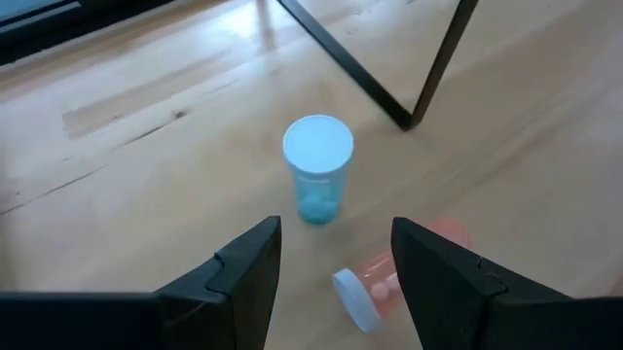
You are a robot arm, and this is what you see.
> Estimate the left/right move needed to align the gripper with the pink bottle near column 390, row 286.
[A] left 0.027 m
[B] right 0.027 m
B
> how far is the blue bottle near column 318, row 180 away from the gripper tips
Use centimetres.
2.1 cm
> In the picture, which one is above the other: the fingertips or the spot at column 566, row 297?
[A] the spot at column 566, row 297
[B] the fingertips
B
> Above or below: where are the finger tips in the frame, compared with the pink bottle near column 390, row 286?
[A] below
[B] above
B
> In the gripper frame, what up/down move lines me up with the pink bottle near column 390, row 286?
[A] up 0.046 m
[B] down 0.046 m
B
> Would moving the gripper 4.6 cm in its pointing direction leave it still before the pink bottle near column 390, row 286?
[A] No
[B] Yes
A
